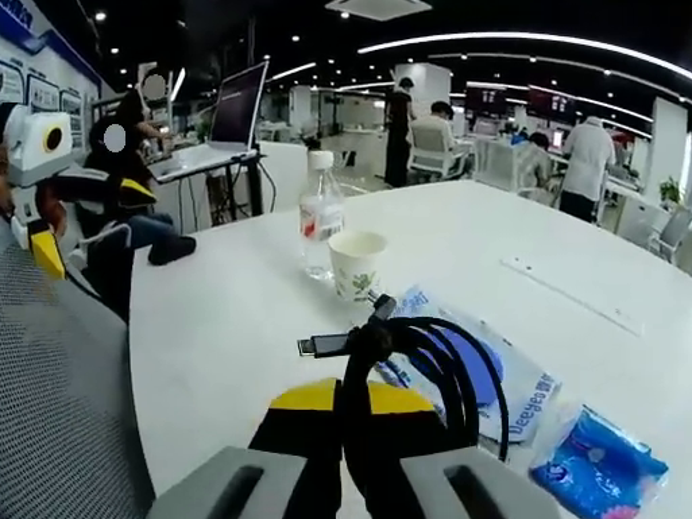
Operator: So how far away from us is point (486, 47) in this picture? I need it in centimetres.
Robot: 392.1
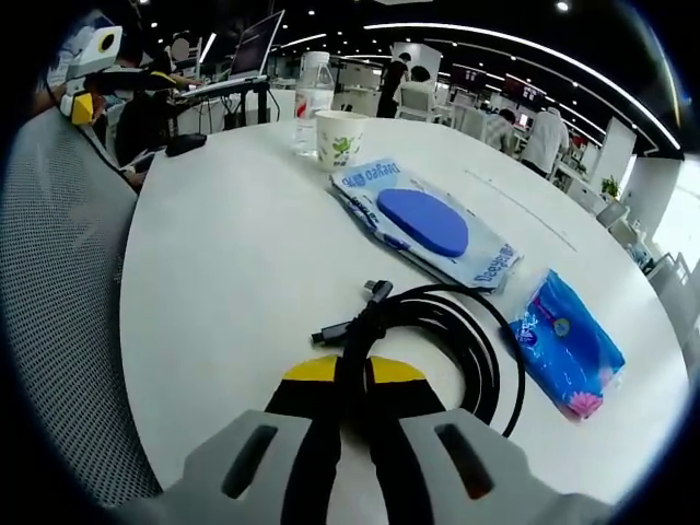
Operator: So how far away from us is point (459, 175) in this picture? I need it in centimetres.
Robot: 39.1
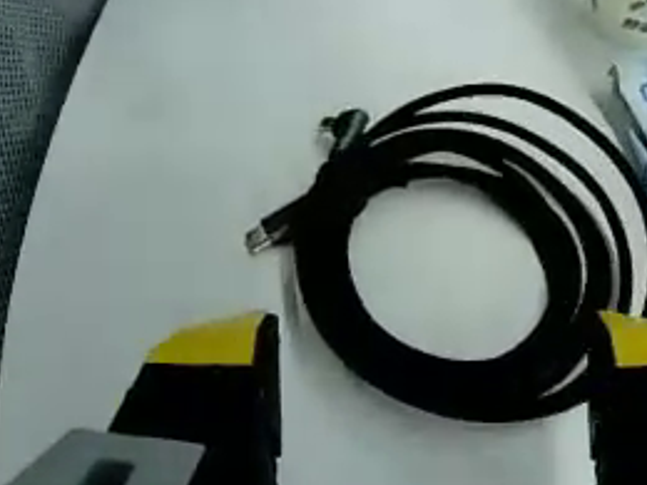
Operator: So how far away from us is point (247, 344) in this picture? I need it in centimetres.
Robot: 10.8
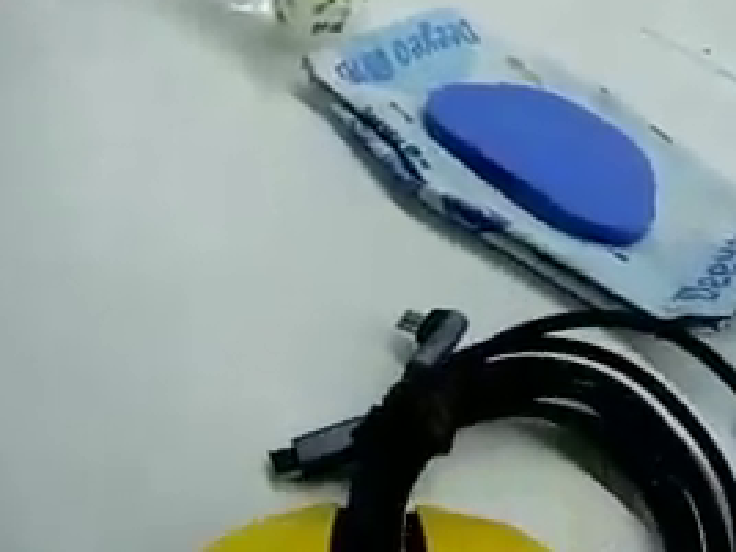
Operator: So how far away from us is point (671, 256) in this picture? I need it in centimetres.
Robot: 19.1
